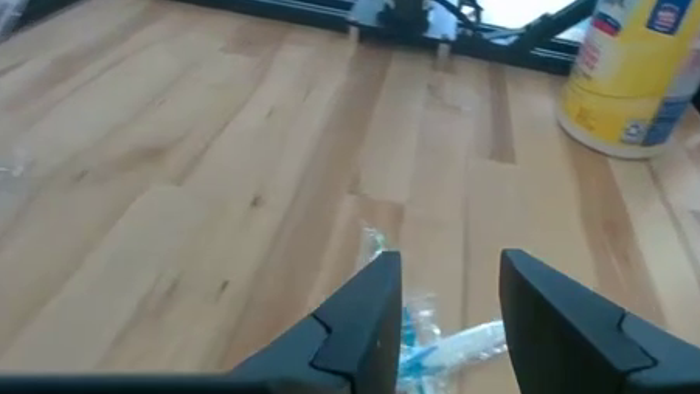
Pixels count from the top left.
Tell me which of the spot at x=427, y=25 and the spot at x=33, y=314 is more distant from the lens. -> The spot at x=427, y=25
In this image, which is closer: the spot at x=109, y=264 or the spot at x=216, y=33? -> The spot at x=109, y=264
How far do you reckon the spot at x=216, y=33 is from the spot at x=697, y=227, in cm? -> 50.3 cm
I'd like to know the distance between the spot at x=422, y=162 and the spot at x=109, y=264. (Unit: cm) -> 23.1 cm
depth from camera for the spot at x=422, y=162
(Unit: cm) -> 40.6 cm
